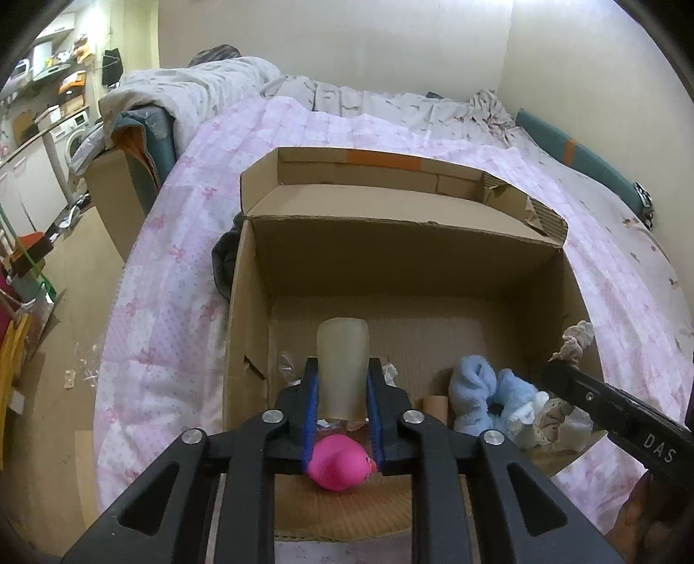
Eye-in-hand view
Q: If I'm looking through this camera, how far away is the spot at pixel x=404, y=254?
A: Close to 0.203 m.
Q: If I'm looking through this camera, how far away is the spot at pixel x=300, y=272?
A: Close to 0.217 m.
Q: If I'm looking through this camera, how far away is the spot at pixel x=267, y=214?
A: Close to 0.161 m.
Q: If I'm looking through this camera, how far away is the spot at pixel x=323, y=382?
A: Close to 0.103 m.
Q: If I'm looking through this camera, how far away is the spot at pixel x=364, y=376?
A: Close to 0.106 m.
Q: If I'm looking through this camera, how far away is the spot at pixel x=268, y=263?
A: Close to 0.200 m.
